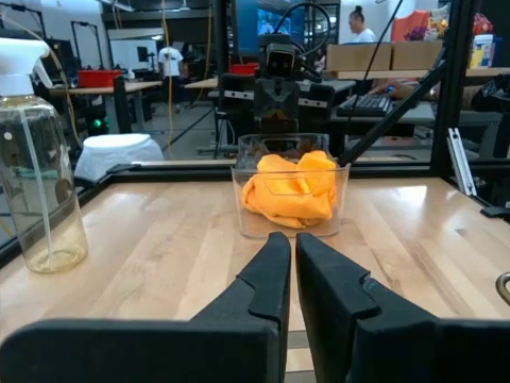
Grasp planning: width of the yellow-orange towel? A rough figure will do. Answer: 15 cm
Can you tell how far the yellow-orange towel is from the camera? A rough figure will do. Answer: 52 cm
